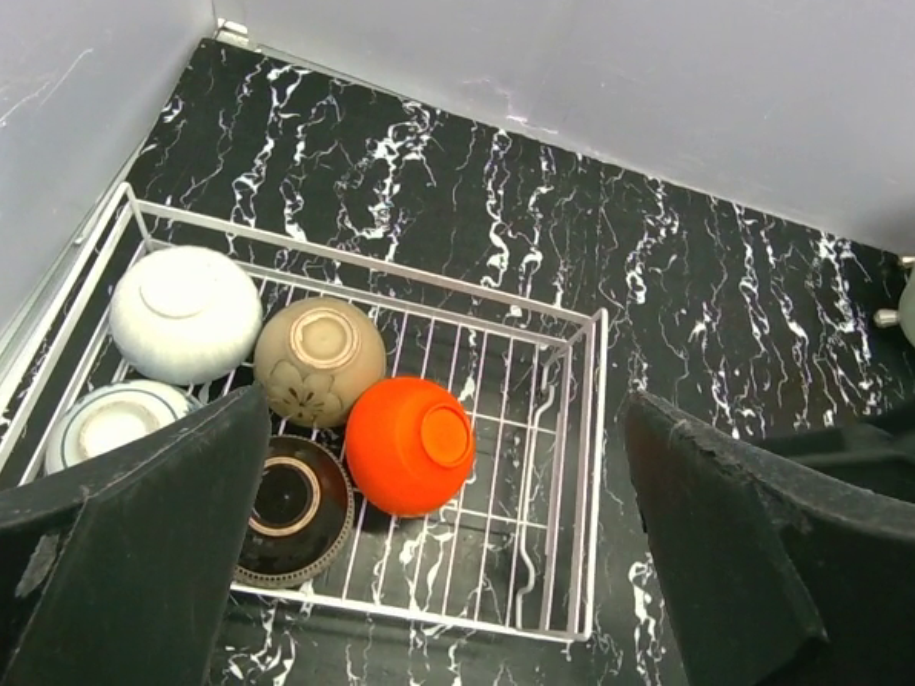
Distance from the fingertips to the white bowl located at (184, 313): 0.354 m.
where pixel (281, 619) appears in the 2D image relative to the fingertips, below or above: Below.
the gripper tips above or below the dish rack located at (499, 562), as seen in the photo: Above.
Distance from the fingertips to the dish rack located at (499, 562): 0.426 m.
